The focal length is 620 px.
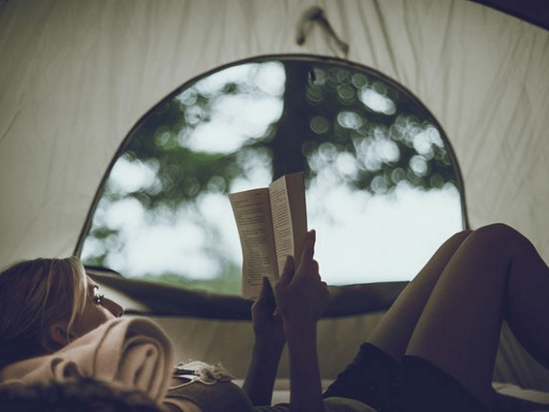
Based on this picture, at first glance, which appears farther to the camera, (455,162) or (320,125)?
(320,125)

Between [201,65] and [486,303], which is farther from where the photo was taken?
[201,65]

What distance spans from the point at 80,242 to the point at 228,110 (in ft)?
16.3

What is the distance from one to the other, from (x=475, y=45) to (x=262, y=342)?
148 centimetres

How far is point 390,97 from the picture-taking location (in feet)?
22.6

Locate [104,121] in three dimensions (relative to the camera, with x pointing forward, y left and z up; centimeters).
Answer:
(225, 61, 30)

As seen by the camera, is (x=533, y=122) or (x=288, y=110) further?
(x=288, y=110)

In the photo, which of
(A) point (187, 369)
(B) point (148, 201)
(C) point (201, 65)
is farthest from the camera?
(B) point (148, 201)

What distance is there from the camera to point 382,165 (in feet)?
23.3

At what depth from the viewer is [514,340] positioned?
2.13 meters

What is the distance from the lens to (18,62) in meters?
1.94

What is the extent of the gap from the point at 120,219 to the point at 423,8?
5792mm

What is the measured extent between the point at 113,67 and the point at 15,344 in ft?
4.55

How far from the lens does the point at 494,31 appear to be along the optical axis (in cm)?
223

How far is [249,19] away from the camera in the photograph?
2334mm

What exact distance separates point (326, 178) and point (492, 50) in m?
4.72

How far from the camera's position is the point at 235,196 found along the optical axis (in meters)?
1.30

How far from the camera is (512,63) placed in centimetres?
221

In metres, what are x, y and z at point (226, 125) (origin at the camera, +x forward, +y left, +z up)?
(7.09, 0.54, 0.92)

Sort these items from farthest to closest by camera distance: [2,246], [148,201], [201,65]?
[148,201], [201,65], [2,246]

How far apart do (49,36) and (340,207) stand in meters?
5.32

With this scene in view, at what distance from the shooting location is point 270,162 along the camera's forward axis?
21.9ft

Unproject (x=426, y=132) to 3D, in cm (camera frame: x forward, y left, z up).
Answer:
(683, -167, 81)
